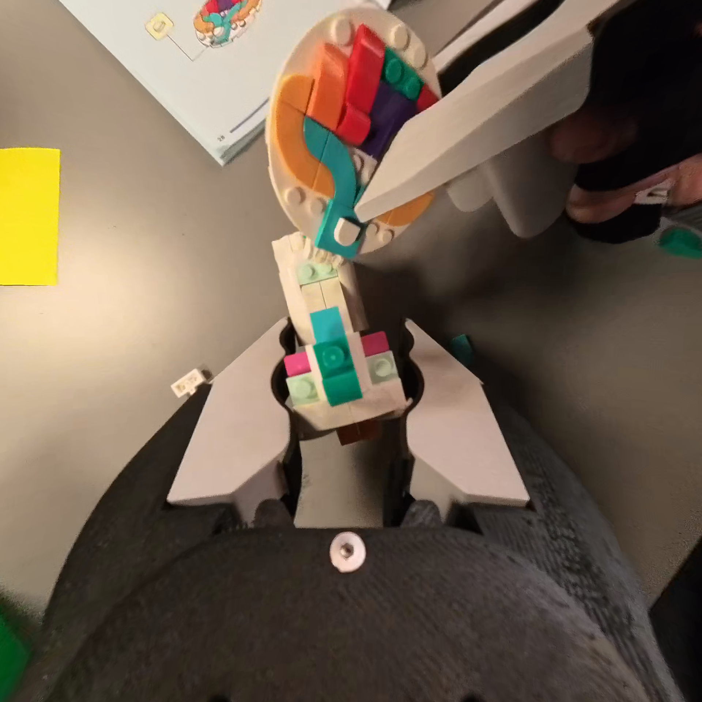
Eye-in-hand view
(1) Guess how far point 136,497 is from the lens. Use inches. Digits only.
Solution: 2.4
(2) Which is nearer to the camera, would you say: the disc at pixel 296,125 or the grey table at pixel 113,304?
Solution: disc
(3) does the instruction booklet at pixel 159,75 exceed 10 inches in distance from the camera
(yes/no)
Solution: no
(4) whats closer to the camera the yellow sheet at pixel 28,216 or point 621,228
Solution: point 621,228
